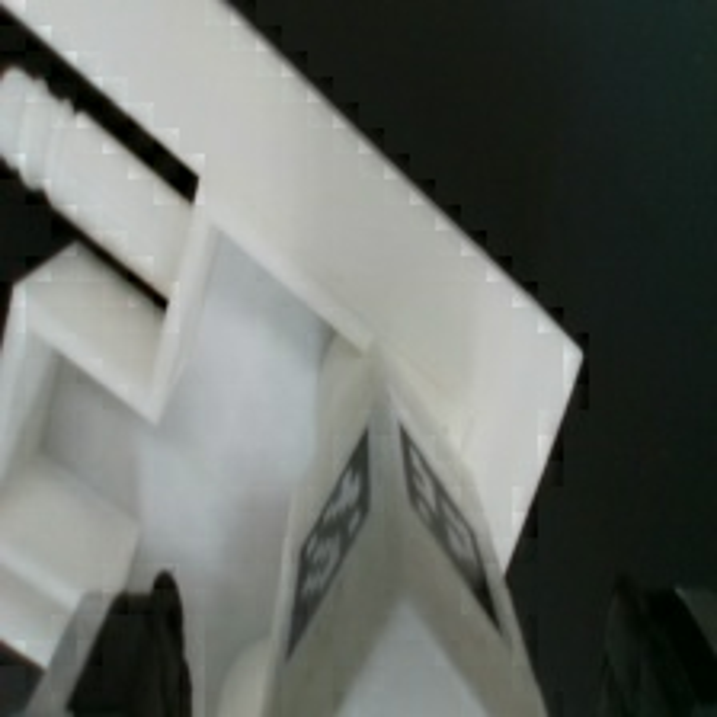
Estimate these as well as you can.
<question>Taking depth into account, what's the distance between pixel (x=401, y=488) and pixel (x=244, y=680) in centimeters? Roughly is fine. Leave out the unit.</question>
<answer>10</answer>
<question>Give me the range from the camera to pixel (x=363, y=580). In centimeters, please. Roughly is fine. Leave out the unit.</question>
<answer>7</answer>
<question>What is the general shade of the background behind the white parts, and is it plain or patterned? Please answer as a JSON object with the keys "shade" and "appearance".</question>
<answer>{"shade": "dark", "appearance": "plain"}</answer>
<question>Pixel (x=401, y=488) — depth in centimeters? Roughly is fine. Leave out the unit.</question>
<answer>8</answer>
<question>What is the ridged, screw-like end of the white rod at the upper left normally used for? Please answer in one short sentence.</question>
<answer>It is normally used to screw the rod into a matching hole.</answer>
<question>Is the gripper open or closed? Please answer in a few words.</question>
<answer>The gripper is open.</answer>
